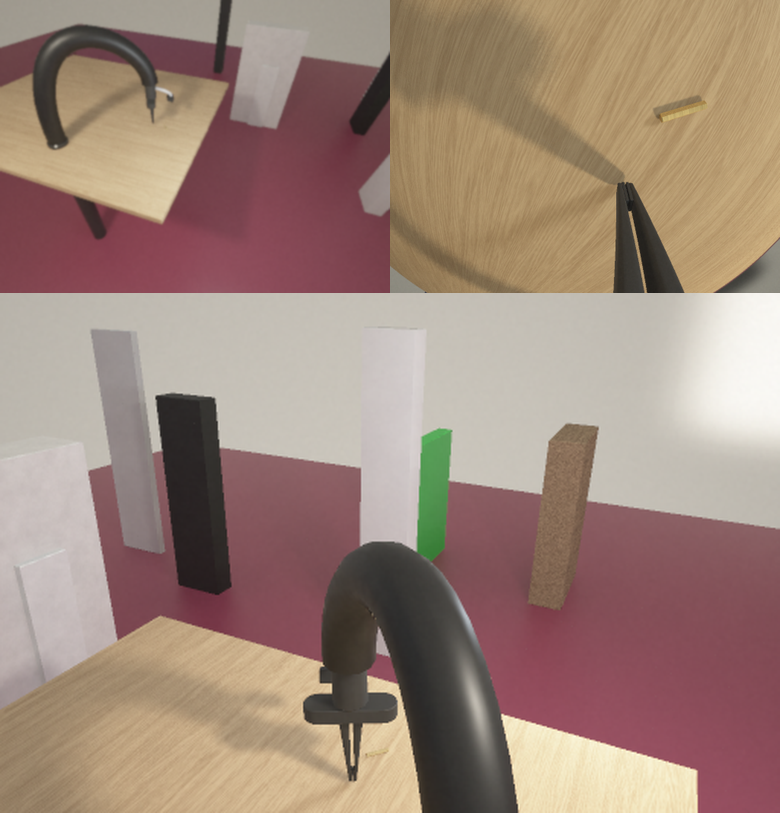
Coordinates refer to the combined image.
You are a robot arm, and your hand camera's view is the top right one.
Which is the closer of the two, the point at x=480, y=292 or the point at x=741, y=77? The point at x=741, y=77
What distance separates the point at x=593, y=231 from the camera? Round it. ~18 centimetres
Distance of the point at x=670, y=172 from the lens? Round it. ~15 centimetres
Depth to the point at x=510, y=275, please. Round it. ~23 centimetres
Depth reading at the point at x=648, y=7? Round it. ~9 centimetres
